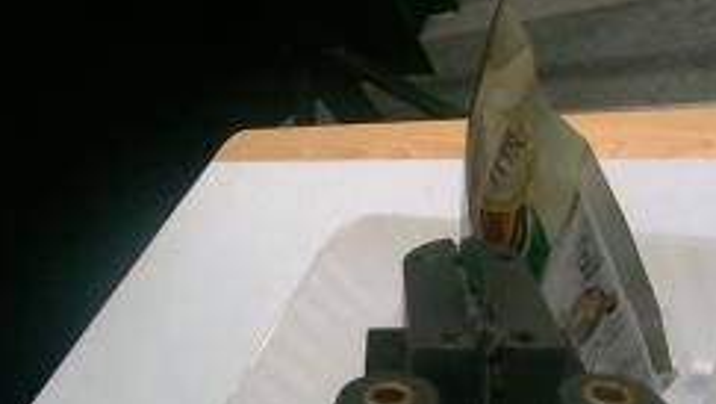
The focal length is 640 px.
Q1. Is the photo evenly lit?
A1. No, the left side is almost black while the white surface is much brighter.

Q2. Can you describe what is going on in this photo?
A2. A dark gripper with two jaws is at the bottom of the view, with a printed packet standing upright at its jaws. Below them is a pale, translucent container on a white surface with a wood-toned edge. The background to the left is very dark, and there is a grey area at the top right.

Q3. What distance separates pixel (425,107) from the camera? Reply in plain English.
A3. Pixel (425,107) sits about 63.7 inches away.

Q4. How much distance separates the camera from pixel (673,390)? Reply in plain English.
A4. Looks like 10.7 inches.

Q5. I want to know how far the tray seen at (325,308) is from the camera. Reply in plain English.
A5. Roughly 13.3 inches.

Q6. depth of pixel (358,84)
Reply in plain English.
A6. 66.8 inches, roughly.

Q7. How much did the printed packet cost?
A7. The photo doesn't show what the packet cost.

